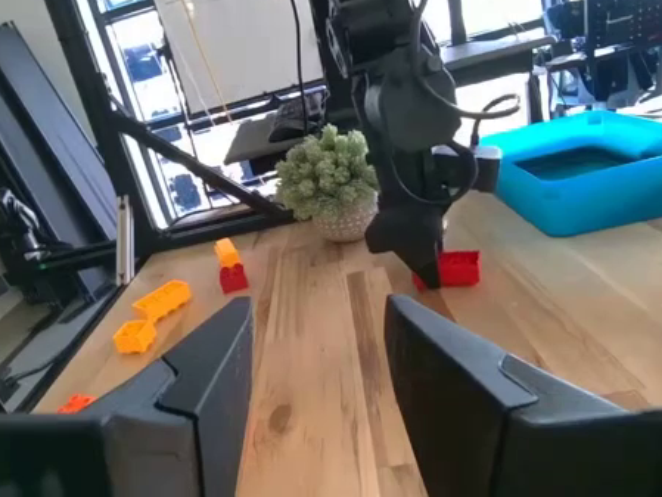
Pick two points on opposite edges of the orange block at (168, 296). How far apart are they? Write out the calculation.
True size ≈ 6.6 cm
Edges: (139, 315), (187, 286)
Size in the image = sqrt((187 - 139)^2 + (315 - 286)^2) = 56 px
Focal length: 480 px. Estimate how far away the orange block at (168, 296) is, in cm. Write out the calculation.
Depth = focal length * true size / size in the image = 480 * 6.6 / 56 = 56.6 cm
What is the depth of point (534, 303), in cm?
41.2
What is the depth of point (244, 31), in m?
3.041
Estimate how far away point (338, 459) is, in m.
0.309
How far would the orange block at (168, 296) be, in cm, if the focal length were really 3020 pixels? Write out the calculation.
Depth = focal length * true size / size in the image = 3020 * 6.6 / 56 = 355.9 cm
